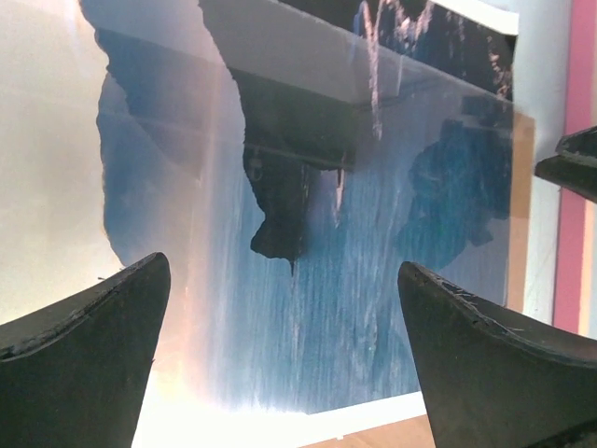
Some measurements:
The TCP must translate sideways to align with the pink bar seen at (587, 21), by 0.282 meters to the right.
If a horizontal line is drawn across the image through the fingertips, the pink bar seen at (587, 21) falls above it.
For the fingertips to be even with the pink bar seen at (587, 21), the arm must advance 0.299 meters.
